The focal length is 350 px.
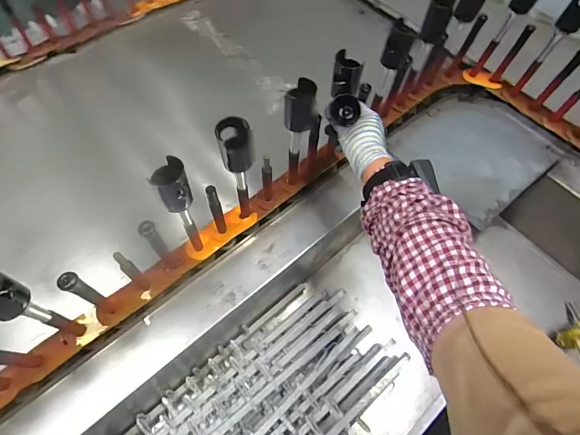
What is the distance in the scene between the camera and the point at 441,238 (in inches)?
14.65

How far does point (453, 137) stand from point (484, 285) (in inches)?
17.87

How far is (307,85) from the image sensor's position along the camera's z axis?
463mm

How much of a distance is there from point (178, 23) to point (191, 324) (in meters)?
0.822

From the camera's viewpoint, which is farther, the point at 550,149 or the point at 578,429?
the point at 550,149

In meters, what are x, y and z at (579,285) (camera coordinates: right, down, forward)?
(0.625, 0.146, 0.779)

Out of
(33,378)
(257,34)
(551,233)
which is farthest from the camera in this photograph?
(257,34)

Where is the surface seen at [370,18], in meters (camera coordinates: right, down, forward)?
(0.212, -0.526, 0.903)

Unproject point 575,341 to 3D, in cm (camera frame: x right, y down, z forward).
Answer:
(56.3, 24.4, 71.6)

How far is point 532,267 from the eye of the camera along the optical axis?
0.797 metres

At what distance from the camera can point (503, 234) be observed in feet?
2.715

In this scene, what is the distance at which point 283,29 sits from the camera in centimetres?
96.7

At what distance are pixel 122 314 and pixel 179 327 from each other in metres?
0.090

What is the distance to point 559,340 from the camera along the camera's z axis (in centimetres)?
72.1

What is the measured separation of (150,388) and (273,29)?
3.053 feet

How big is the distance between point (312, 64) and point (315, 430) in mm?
874

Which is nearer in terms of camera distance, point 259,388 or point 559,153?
point 259,388

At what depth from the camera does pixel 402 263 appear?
0.382 metres

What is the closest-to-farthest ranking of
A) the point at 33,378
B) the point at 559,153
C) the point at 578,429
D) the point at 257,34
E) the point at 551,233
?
the point at 578,429 → the point at 33,378 → the point at 559,153 → the point at 551,233 → the point at 257,34

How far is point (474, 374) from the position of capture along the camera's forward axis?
0.868 ft

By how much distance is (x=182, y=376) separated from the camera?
640 millimetres

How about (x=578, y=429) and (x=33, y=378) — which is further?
(x=33, y=378)

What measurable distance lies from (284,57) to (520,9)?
22.41 inches
